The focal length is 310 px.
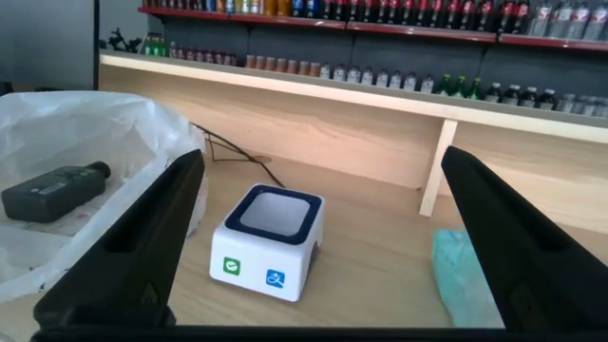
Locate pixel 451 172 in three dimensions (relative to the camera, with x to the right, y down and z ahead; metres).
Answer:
(0.059, 0.000, 0.121)

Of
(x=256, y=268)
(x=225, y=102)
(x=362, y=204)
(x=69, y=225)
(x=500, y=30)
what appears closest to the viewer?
(x=256, y=268)

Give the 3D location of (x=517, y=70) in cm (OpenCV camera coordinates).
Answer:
(112.3, -53.0, 160.6)

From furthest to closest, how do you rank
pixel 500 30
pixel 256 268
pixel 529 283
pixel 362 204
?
pixel 500 30
pixel 362 204
pixel 256 268
pixel 529 283

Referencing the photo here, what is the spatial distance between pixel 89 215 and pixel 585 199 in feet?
2.412

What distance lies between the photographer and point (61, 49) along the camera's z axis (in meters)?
0.586

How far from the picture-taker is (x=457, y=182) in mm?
116

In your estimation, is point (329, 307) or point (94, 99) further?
point (94, 99)

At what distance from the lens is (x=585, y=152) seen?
462 mm

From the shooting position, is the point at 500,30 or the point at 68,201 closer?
the point at 68,201

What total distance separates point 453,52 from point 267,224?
177.6 centimetres

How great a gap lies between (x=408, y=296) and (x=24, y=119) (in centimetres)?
50.1

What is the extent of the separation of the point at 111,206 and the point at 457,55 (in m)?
1.864

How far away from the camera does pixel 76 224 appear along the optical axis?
39.8 cm

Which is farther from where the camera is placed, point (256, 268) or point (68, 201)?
point (68, 201)

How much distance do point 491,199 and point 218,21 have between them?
2.241 m

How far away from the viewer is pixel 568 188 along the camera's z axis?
48.7 cm

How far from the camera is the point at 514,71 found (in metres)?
1.613

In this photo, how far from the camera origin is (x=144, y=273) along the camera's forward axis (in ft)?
0.248

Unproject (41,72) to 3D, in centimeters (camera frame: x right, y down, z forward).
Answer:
(-50.1, -19.0, 58.7)

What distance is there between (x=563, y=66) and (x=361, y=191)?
164.2 cm

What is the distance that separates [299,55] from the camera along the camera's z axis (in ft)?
6.402

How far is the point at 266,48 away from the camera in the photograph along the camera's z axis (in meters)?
1.989
